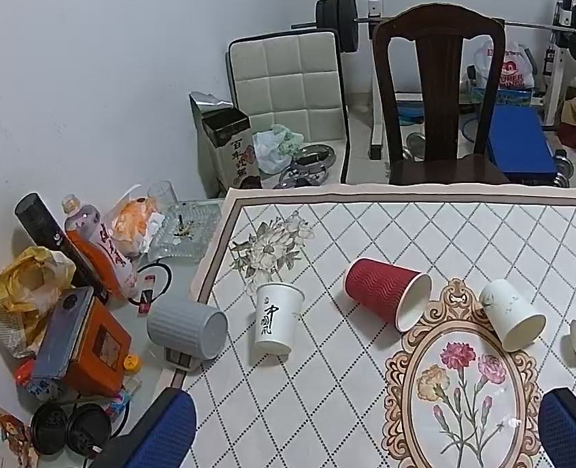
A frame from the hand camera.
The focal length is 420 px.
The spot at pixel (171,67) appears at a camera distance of 111.0 centimetres.
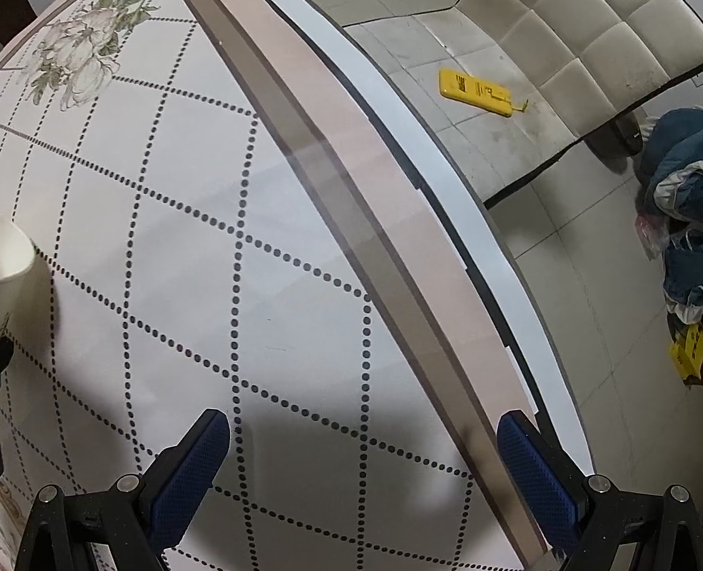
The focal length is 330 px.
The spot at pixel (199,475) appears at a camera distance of 7.9 centimetres.
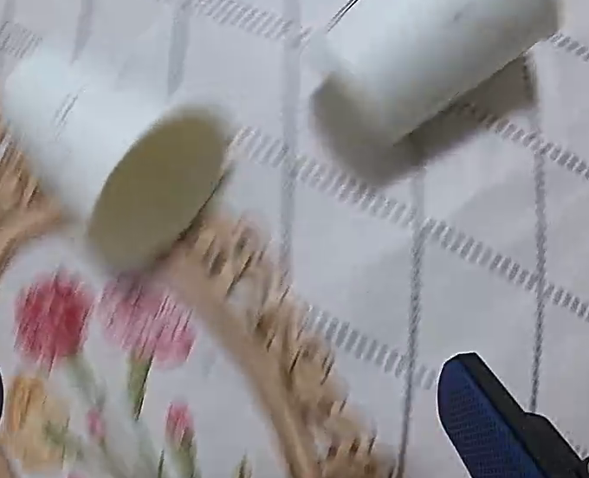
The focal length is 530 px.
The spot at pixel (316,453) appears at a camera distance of 23.3 centimetres.
